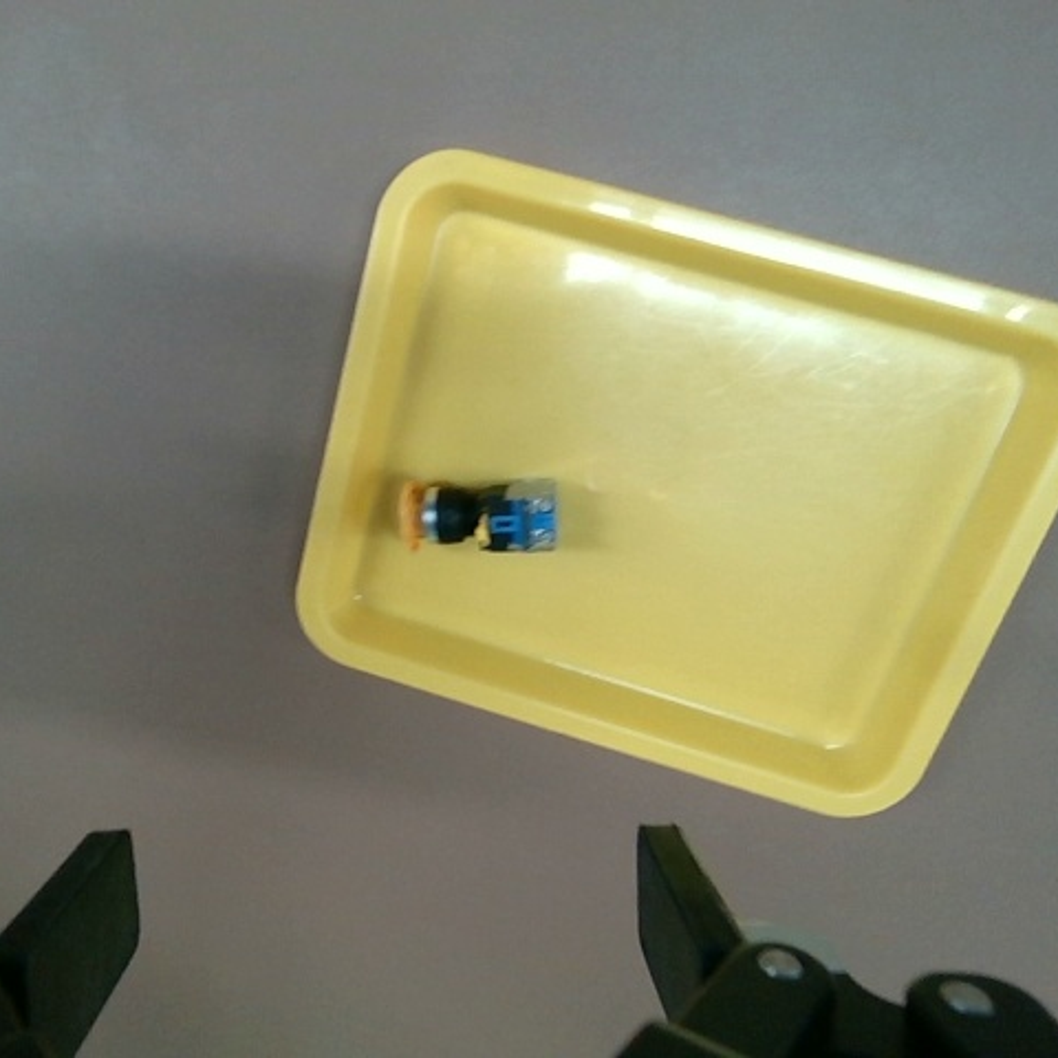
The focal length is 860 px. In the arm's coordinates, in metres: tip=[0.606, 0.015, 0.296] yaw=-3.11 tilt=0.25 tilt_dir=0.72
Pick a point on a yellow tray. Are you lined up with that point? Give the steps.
Yellow tray: pixel (814, 450)
Going straight down, the gripper lands at: (521, 510)
Gap right in the picture ≈ 0.140 m
Gap up in the picture ≈ 0.027 m
Picture right, in the arm's axes = (cos(yaw), sin(yaw)) = (cos(-3.11), sin(-3.11)) = (-1.000, -0.032)
Picture up, in the arm's axes = (-sin(yaw), cos(yaw)) = (0.032, -1.000)
Move = gap right · picture right + gap up · picture up = 0.140 · (-1.000, -0.032) + 0.027 · (0.032, -1.000) = (-0.139, -0.031) m
Target = tip + move = (0.606, 0.015) + (-0.139, -0.031) = (0.467, -0.016) m
Length of the move = √((-0.139)² + (-0.031)²) = 0.142 m
Lined up (within 0.02 m)? 0.142 ≥ 0.02, so no
